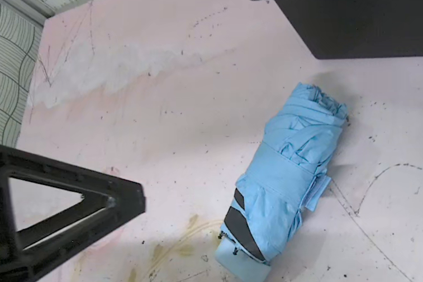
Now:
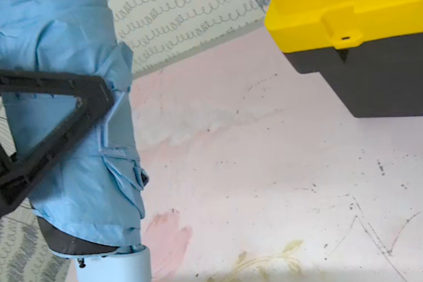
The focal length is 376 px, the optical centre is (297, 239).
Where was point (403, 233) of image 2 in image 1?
[371, 191]
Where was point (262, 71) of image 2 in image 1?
[210, 3]
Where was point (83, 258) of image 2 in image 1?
moved
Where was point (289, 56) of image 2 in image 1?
out of view
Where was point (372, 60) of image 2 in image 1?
out of view
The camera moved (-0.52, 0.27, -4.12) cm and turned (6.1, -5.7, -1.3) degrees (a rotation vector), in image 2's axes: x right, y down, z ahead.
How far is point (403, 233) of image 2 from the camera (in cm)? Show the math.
In image 1: (371, 191)
Lens distortion: small
Without the rotation = (371, 191) rotated by (-6.1, 5.7, 1.3) degrees = (411, 233)
Disparity in x = 411 − 403 = 8 px, too small to triangulate
Depth ≈ 36.4 cm
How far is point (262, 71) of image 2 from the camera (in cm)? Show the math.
In image 1: (210, 3)
Lens distortion: small, but non-square pixels can throw off triangulation
Depth ≈ 55.3 cm
